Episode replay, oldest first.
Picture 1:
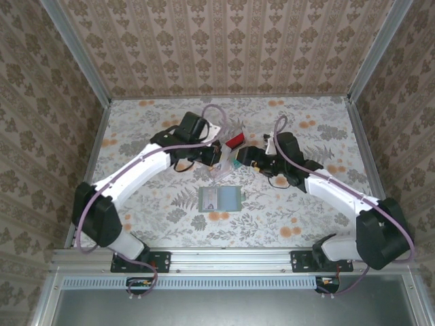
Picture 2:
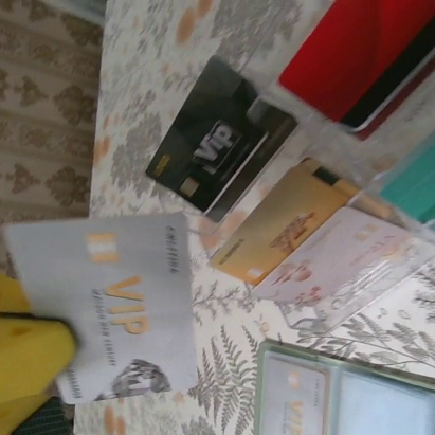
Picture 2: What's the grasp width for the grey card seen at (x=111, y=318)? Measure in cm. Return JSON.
{"result_cm": 5.3}
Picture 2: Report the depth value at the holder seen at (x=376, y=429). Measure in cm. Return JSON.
{"result_cm": 23.2}
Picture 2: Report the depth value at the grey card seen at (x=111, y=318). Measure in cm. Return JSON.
{"result_cm": 14.7}
